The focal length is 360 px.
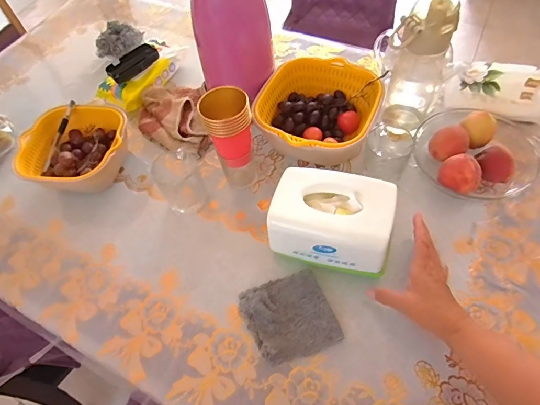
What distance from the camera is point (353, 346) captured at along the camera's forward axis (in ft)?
1.59

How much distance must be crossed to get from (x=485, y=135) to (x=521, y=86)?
0.13 m

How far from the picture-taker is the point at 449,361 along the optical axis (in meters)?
0.47

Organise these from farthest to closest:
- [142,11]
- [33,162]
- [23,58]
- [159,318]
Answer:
1. [142,11]
2. [23,58]
3. [33,162]
4. [159,318]

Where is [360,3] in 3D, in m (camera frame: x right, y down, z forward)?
(0.319, -0.701, 1.319)

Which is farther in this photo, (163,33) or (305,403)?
(163,33)

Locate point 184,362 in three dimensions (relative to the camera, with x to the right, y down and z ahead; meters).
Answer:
(-0.119, 0.224, 0.496)

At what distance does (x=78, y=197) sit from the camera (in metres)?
0.67

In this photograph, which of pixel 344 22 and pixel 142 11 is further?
pixel 344 22

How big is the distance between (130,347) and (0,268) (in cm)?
27.5

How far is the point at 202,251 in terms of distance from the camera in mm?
582

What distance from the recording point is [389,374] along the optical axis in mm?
465

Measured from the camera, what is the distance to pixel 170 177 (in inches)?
23.53

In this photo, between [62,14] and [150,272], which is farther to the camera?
[62,14]

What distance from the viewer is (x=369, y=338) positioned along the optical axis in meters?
0.49

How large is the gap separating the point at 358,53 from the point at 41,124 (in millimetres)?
656

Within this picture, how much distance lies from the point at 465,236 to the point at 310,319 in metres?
0.28

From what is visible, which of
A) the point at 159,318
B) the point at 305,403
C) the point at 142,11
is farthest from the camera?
the point at 142,11

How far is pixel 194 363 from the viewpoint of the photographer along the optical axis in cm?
49.4

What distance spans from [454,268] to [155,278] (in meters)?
0.46

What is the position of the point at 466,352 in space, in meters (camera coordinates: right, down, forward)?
(0.223, 0.170, 0.402)

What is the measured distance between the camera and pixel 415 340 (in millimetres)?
489

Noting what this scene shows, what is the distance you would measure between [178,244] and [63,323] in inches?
8.00
